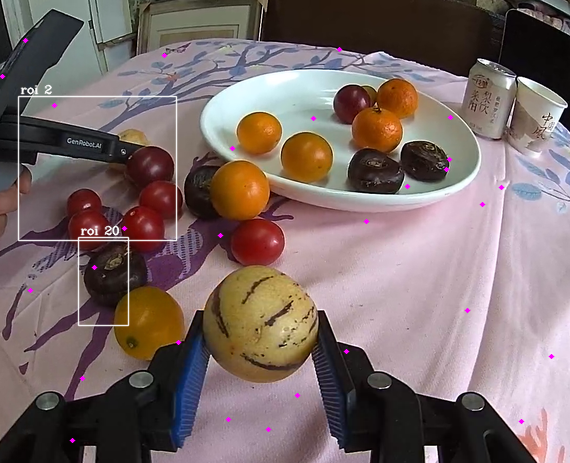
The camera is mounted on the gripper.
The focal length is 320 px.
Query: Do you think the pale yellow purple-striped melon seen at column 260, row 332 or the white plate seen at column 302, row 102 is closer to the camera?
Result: The pale yellow purple-striped melon
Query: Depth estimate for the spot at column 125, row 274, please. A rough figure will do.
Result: 7 inches
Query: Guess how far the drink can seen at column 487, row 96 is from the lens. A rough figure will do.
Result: 12 inches
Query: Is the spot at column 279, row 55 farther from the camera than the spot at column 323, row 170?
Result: Yes
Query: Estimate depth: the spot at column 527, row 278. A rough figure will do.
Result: 7 inches
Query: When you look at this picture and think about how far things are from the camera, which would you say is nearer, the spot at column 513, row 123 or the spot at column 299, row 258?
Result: The spot at column 299, row 258
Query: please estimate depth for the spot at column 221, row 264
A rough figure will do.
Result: 8 inches
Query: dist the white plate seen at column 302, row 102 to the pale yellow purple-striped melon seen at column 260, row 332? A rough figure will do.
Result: 12 inches
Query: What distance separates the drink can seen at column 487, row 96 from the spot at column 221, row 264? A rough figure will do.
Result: 14 inches
